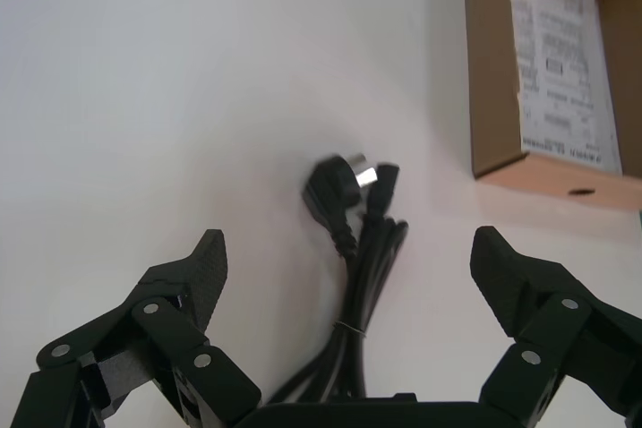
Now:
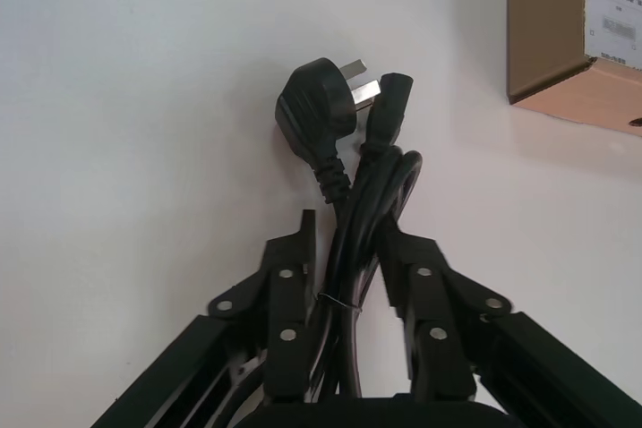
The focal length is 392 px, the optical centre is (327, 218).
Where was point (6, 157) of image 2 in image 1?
[119, 222]
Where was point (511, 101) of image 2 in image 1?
[475, 177]
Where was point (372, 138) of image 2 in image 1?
[371, 209]
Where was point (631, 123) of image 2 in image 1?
[569, 193]
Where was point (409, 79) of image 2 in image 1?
[397, 168]
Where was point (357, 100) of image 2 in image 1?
[360, 183]
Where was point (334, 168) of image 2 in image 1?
[344, 232]
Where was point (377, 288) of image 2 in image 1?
[375, 320]
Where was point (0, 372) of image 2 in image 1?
hidden
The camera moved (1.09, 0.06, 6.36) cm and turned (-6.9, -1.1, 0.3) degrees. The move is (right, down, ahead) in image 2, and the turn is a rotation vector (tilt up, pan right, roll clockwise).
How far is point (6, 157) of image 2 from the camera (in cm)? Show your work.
In image 1: (119, 222)
Lens distortion: small
Without the rotation = (119, 222) rotated by (6.9, 1.1, -0.3) degrees = (127, 176)
Disparity in x = 127 − 6 = 121 px
Pixels from centre = 127 − 327 = -200 px
Depth = (focal length × move right − pixels from centre × move ahead) / disparity = (392 × 1.09 − (-200) × 6.36) / 121 = (427.28 − (-1272)) / 121 = 1699.28 / 121 = 14.0 cm
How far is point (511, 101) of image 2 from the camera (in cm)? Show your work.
In image 1: (475, 177)
Lens distortion: small
Without the rotation = (475, 177) rotated by (6.9, 1.1, -0.3) degrees = (486, 127)
Disparity in y = 127 − 101 = 26 px
Pixels from centre = 127 − 218 = -91 px
Depth = (focal length × move down − pixels from centre × move ahead) / disparity = (392 × 0.06 − (-91) × 6.36) / 26 = (23.52 − (-578.76)) / 26 = 602.28 / 26 = 23.2 cm
